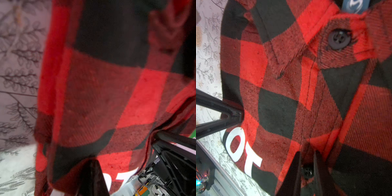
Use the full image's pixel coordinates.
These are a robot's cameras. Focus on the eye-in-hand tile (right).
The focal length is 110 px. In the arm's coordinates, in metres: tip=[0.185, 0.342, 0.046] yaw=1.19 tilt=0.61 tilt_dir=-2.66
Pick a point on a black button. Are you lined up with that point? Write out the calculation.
Black button: at (307, 171)
Spot straight below the gripper: (306, 158)
Offset right in the image ≈ 0.003 m
Offset up in the image ≈ -0.007 m
Image right, in the arm's axes = (cos(yaw), sin(yaw)) = (cos(1.19), sin(1.19)) = (0.372, 0.928)
Image up, in the arm's axes = (-sin(yaw), cos(yaw)) = (-0.928, 0.372)
Move = offset right × image right + offset up × image up = 0.003 × (0.372, 0.928) + (-0.007) × (-0.928, 0.372) = (0.008, 0.000) m
Goal = tip + move = (0.185, 0.342) + (0.008, 0.000) = (0.193, 0.342) m
Distance to move = √(0.008² + 0.000²) = 0.008 m
Lined up (within 0.02 m)? 0.008 < 0.02, so yes
